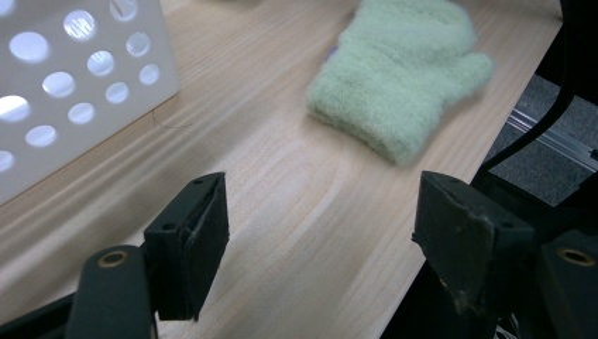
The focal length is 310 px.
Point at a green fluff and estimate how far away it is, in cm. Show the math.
Location: (404, 68)
Opposite edges: (341, 34), (455, 102)
Span in the image = sqrt((455 - 341)**2 + (102 - 34)**2) = 133 px
True span ~ 7.0 cm
Depth = focal length * true span / span in the image = 310 * 7.0 / 133 = 16.3 cm
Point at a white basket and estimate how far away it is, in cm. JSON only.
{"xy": [88, 72], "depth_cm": 10.5}
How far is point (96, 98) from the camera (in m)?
0.114
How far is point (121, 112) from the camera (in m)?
0.129
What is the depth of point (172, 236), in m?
0.063
